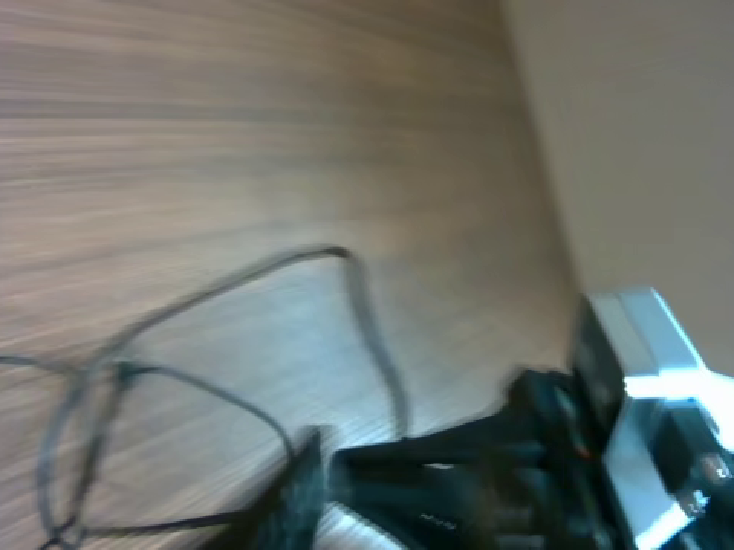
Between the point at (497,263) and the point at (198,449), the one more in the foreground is the point at (198,449).
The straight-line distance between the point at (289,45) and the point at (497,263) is 0.391 metres.
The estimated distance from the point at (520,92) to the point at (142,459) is 0.779 metres.
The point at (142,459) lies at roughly 0.360 metres from the camera.
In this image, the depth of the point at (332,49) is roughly 0.555 metres.
